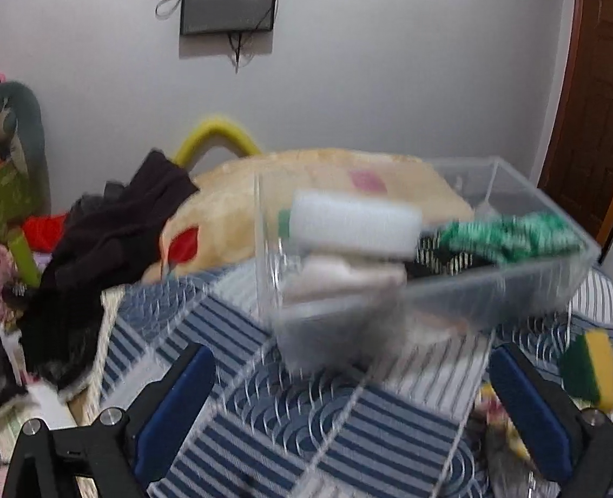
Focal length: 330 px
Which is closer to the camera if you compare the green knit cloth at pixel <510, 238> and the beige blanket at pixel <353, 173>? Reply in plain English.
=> In the comparison between the green knit cloth at pixel <510, 238> and the beige blanket at pixel <353, 173>, the closer to the camera is the green knit cloth.
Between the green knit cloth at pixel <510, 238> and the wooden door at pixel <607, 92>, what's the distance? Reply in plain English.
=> Between the green knit cloth at pixel <510, 238> and the wooden door at pixel <607, 92>, the distance is 80.1 inches.
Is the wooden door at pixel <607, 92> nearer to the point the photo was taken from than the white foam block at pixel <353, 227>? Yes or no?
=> No.
